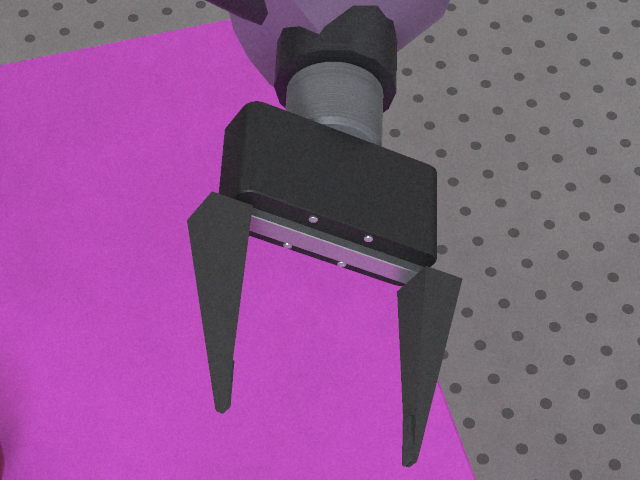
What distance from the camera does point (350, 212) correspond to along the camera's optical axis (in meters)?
0.85

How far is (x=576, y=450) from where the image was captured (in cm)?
182.1

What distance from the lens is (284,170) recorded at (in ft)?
2.78

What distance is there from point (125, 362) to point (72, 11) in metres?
1.20

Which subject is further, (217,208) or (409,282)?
(409,282)

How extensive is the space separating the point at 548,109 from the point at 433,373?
130.8cm

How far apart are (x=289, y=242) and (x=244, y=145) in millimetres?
58

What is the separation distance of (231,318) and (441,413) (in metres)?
0.30

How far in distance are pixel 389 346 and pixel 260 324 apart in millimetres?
90

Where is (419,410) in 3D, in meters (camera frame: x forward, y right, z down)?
(0.828, 0.052, 0.089)

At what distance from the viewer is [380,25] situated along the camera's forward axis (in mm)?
919

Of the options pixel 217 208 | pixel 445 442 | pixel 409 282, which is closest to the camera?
pixel 217 208

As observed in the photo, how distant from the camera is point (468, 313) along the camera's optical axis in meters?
1.92

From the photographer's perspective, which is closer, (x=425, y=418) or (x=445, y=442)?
(x=425, y=418)

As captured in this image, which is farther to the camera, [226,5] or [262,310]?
[262,310]

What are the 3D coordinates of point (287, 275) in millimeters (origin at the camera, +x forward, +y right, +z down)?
(1112, -23, 25)

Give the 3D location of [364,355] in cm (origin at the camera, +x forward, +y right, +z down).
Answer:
(107.7, 3.0, 7.8)

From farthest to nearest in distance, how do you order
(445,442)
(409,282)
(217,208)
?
(445,442) > (409,282) > (217,208)

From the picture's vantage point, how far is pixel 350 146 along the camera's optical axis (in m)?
0.88

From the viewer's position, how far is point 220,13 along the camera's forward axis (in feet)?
7.18

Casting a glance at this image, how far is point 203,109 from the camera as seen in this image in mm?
1195

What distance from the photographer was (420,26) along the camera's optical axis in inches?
37.88

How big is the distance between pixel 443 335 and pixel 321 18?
0.641 feet
